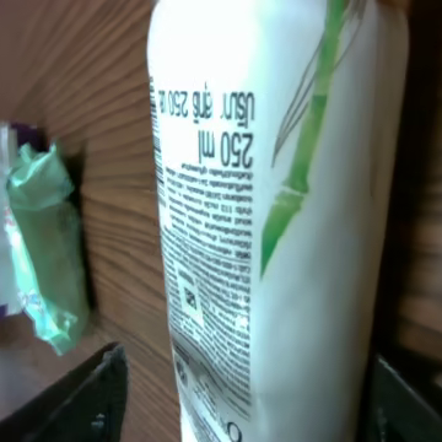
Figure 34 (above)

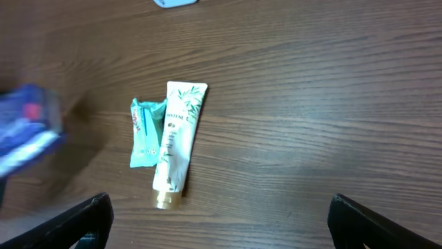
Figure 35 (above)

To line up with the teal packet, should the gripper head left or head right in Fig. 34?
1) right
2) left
2)
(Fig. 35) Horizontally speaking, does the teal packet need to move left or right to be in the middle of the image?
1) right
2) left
1)
